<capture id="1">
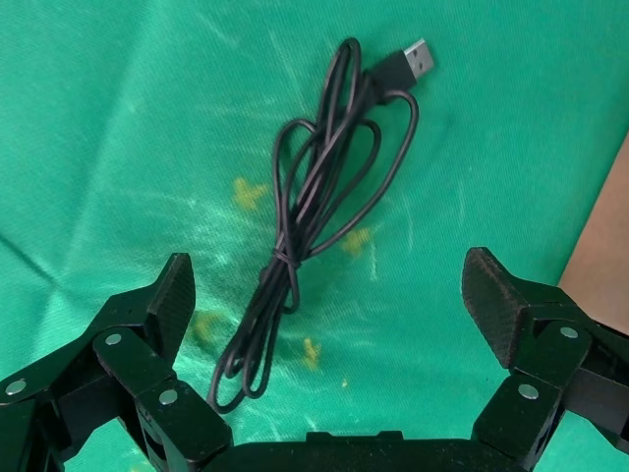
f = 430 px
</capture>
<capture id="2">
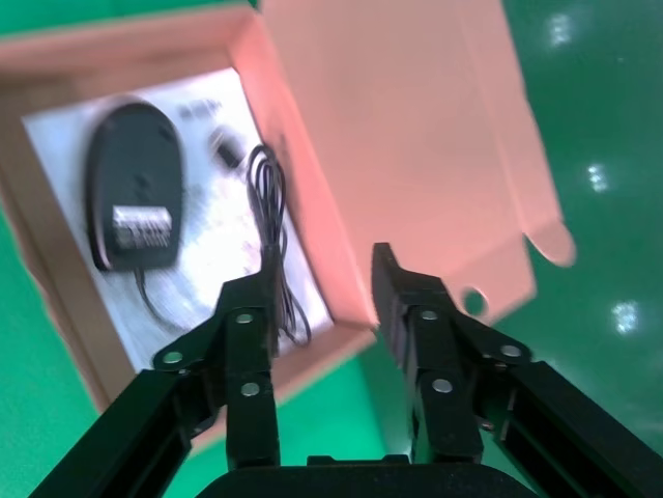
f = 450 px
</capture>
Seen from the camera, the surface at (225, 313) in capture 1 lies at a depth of 197mm.
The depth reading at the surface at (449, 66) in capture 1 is 192mm.
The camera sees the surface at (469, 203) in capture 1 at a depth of 219mm.
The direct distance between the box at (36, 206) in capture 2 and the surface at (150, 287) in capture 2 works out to 86mm.
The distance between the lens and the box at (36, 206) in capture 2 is 267mm.
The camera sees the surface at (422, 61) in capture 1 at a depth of 181mm.
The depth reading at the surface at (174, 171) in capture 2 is 303mm.
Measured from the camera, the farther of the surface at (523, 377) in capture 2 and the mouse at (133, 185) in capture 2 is the mouse at (133, 185) in capture 2.
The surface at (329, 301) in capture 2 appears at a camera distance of 366mm.
